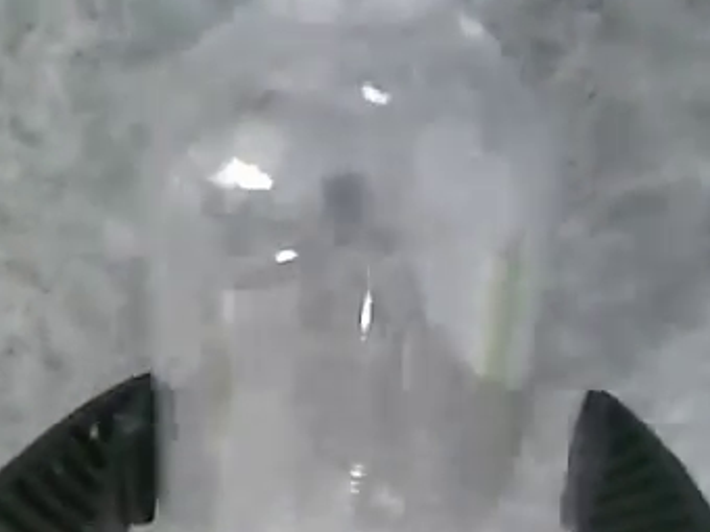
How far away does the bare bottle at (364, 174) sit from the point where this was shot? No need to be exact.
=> Depth: 4 in.
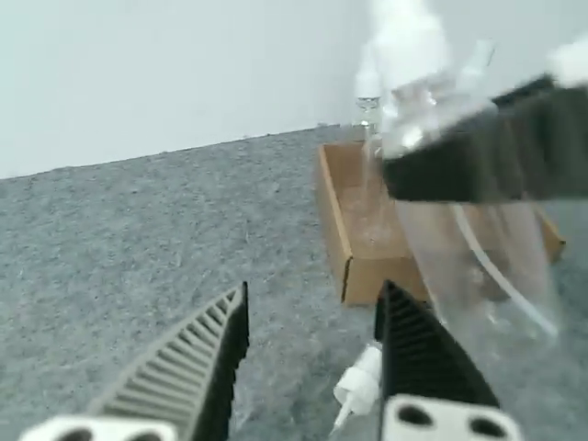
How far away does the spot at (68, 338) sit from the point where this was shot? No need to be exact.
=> Depth: 10 in.
